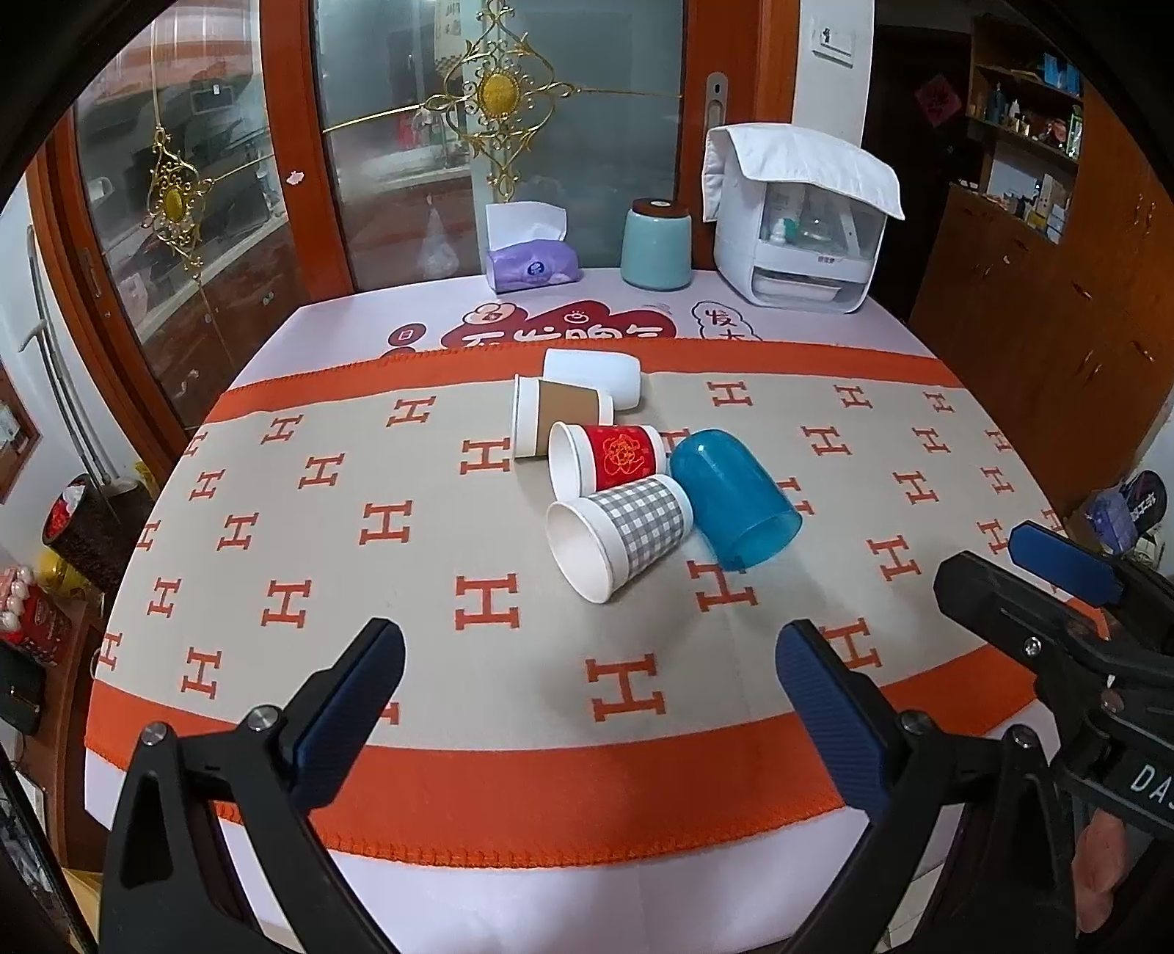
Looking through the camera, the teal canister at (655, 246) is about 596mm away.
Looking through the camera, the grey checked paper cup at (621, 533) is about 279mm away.
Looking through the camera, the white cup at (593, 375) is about 406mm away.
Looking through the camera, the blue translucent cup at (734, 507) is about 302mm away.
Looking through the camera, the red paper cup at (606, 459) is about 327mm away.
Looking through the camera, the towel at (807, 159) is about 434mm away.
